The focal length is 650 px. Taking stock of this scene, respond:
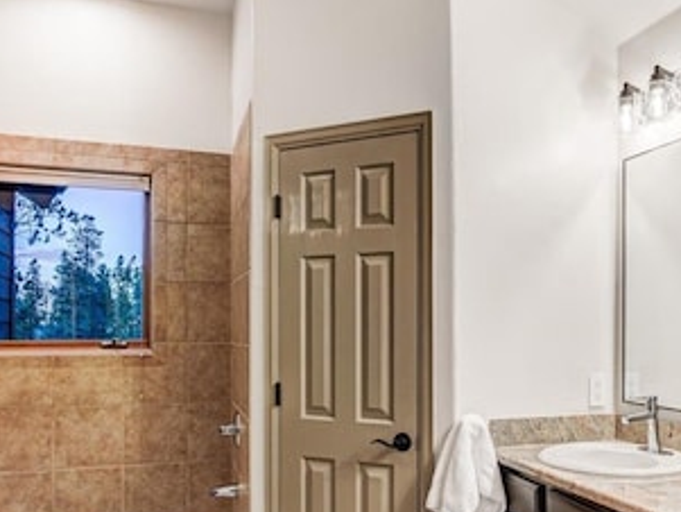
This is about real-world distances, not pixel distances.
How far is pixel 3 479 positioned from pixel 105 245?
125cm

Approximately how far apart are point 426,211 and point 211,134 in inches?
66.7

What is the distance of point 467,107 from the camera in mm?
2415

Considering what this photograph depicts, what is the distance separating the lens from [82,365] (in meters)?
3.40

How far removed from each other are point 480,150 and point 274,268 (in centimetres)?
93

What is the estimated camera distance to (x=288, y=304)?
8.67 feet

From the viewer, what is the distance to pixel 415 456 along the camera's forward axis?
231cm

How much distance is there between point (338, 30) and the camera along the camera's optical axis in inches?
104

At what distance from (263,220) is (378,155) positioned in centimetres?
56

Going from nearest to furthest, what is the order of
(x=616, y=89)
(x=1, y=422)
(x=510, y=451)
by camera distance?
(x=510, y=451) → (x=616, y=89) → (x=1, y=422)

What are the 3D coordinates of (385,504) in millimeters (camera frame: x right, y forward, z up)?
(170, 2347, -930)

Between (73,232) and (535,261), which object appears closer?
(535,261)

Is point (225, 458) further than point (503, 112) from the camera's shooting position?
Yes

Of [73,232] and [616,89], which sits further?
[73,232]

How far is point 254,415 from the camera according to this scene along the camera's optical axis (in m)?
2.65

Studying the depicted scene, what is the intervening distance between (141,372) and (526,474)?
2.16 meters

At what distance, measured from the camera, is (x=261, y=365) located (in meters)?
2.67

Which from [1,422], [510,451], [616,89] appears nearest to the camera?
[510,451]

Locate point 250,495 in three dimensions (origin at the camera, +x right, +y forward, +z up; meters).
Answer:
(-0.38, 2.70, -1.01)

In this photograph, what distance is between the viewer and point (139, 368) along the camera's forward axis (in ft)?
11.3

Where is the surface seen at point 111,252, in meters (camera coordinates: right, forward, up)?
(-1.18, 3.61, 0.00)

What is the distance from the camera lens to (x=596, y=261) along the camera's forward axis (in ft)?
8.34

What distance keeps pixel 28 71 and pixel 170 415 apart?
1824 mm
